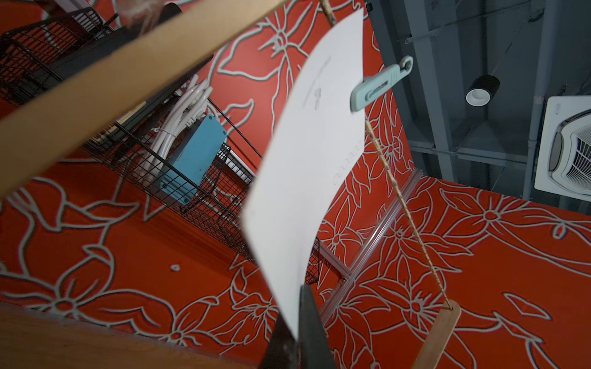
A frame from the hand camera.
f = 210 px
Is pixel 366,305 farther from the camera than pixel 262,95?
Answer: Yes.
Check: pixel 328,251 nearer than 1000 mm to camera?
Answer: Yes.
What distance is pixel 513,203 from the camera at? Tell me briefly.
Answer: Roughly 687 mm from the viewpoint.
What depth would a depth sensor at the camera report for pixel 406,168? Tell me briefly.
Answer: 910 mm from the camera.
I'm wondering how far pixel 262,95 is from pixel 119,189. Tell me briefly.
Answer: roughly 335 mm
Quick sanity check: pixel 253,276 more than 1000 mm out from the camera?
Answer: No.
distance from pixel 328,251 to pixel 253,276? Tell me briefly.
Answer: They're about 261 mm apart.
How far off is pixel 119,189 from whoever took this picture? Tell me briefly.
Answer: Pixel 119,189 sits about 387 mm away.
